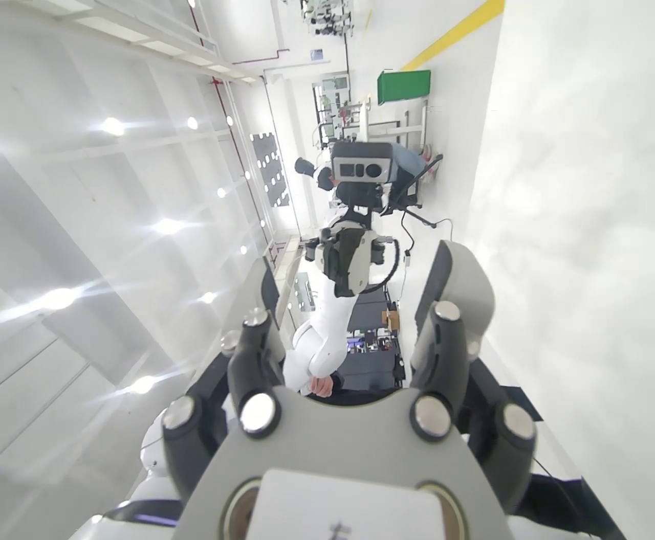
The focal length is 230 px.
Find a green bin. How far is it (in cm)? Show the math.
Pixel: (394, 85)
Edges: (377, 88), (430, 86)
Apparent size = sqrt((430 - 377)**2 + (88 - 86)**2) = 53 px
Physical size ~ 49.8 cm
Depth = focal length * physical size / apparent size = 230 * 49.8 / 53 = 216.1 cm
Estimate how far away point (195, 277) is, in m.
4.512
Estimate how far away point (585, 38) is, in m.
0.207
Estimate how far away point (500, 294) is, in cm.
35.6
